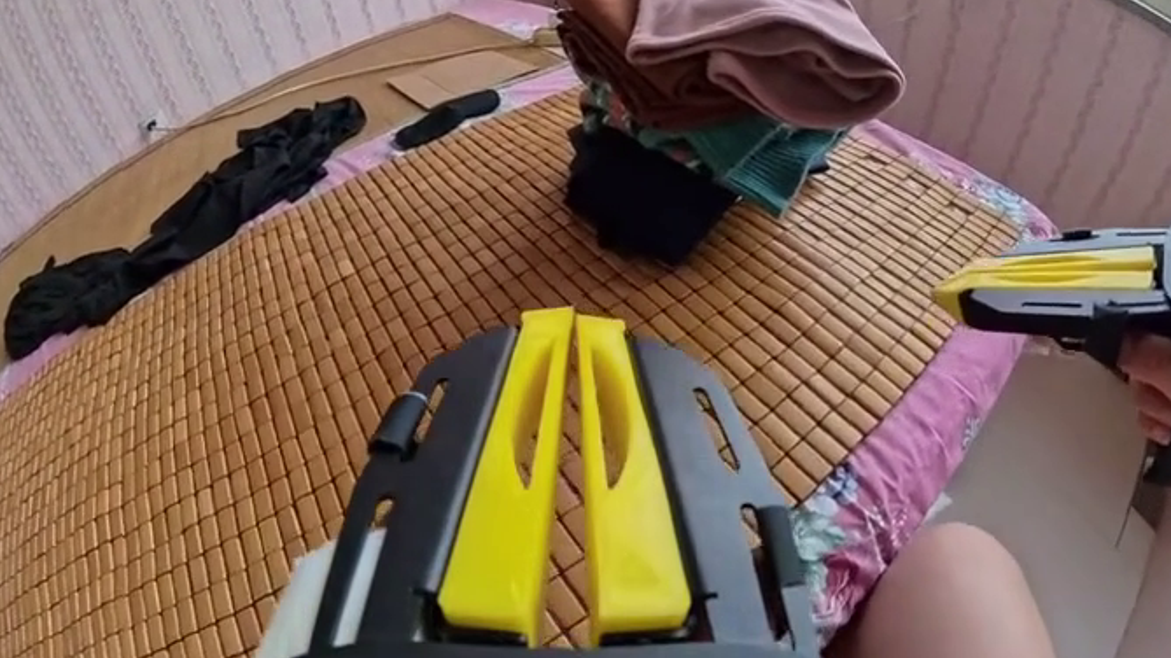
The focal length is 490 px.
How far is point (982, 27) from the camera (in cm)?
91.0
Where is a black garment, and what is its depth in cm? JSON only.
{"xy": [643, 203], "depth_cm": 59.6}
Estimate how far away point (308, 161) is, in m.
0.935
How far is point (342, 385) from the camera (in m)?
0.546
